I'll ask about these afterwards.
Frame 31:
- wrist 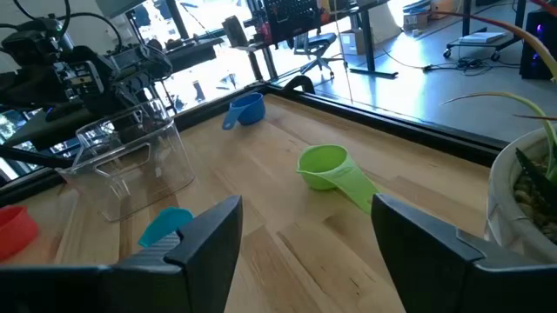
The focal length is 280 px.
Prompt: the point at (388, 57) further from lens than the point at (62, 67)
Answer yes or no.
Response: yes

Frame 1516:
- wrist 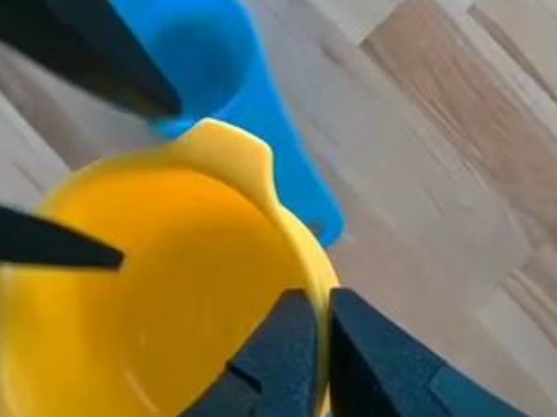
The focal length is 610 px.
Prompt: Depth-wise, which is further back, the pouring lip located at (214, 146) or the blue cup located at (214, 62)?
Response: blue cup

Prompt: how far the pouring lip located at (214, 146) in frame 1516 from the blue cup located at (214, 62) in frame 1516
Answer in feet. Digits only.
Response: 0.5

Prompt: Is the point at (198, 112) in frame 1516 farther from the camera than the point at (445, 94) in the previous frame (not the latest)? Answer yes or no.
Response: no

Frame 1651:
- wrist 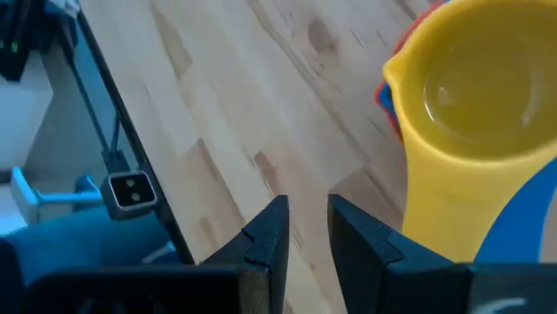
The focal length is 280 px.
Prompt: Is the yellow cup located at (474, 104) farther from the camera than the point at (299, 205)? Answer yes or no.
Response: no

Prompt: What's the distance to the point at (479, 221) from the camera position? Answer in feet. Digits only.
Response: 0.4

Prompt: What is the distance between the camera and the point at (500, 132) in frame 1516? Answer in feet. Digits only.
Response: 0.9

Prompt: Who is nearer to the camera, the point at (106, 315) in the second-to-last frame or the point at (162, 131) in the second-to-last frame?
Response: point at (106, 315) in the second-to-last frame

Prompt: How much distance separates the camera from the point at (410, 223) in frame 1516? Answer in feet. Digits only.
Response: 0.9

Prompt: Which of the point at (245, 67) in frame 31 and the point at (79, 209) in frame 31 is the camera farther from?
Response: point at (245, 67) in frame 31

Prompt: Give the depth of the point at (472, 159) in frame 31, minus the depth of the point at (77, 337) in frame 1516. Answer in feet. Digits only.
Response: 0.6

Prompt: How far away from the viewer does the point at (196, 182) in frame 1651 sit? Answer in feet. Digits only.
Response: 1.0

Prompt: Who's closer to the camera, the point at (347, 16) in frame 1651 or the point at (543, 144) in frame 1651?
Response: point at (543, 144) in frame 1651

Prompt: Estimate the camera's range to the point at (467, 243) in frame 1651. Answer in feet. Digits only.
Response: 0.4

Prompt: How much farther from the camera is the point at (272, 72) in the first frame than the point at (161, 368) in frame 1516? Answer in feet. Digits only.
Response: 10.0

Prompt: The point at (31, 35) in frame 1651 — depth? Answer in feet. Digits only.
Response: 1.7

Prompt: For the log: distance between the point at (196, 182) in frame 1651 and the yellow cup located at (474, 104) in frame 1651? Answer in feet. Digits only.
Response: 0.9

